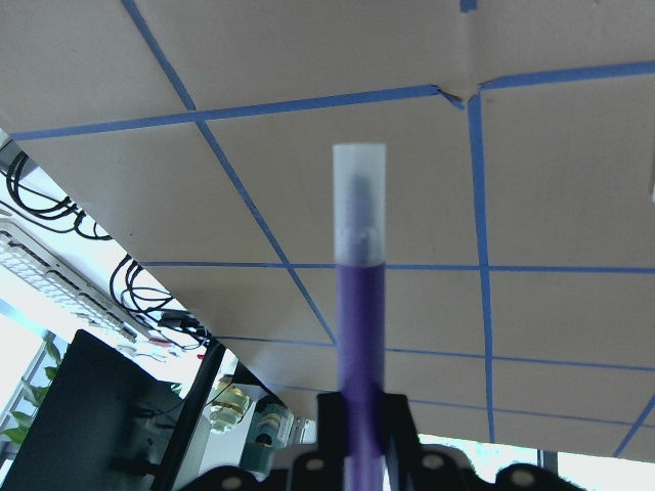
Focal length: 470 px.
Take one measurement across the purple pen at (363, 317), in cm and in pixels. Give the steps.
Physical span ≈ 1.5 cm
Edges: (337, 317), (383, 317)
Span in the image = 383 − 337 = 46 px
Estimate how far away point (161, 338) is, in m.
1.139
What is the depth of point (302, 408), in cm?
114.6
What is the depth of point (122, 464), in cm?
83.0
